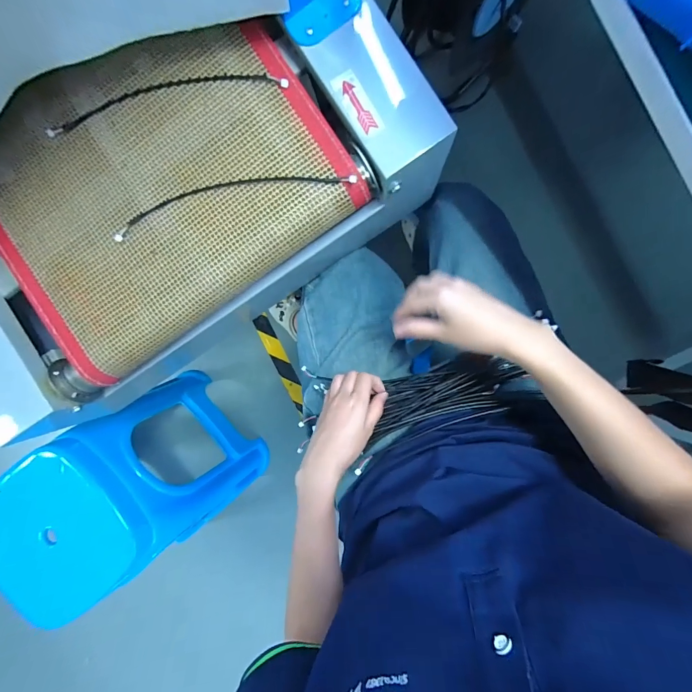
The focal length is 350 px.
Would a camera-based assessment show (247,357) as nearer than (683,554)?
No

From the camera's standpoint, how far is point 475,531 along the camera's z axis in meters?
0.295

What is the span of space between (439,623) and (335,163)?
0.408 metres

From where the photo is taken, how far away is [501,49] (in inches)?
35.10

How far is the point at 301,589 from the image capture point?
35.5cm

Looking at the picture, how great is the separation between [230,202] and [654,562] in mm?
458

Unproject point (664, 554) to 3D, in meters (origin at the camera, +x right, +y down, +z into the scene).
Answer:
(0.189, 0.123, 0.209)

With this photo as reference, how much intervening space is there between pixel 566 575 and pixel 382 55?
1.527ft

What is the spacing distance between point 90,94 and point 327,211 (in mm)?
305

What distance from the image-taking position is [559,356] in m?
0.307

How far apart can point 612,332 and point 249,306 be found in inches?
37.47

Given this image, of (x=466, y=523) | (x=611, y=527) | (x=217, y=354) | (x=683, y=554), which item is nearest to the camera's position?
(x=683, y=554)

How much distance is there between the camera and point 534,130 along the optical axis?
0.950 meters

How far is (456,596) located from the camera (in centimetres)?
24.7

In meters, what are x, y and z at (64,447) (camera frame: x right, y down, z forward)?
(-0.491, 0.177, 0.616)

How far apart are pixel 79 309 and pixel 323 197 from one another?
1.002 ft

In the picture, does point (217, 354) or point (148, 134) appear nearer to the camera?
point (148, 134)

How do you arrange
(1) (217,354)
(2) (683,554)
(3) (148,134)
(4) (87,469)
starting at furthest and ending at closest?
(1) (217,354)
(4) (87,469)
(3) (148,134)
(2) (683,554)

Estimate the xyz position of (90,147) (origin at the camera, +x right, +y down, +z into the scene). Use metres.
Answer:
(-0.291, -0.226, 0.402)

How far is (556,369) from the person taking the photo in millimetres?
306

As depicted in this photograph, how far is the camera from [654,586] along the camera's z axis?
0.197m

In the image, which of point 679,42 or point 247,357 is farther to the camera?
point 247,357

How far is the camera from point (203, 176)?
393mm
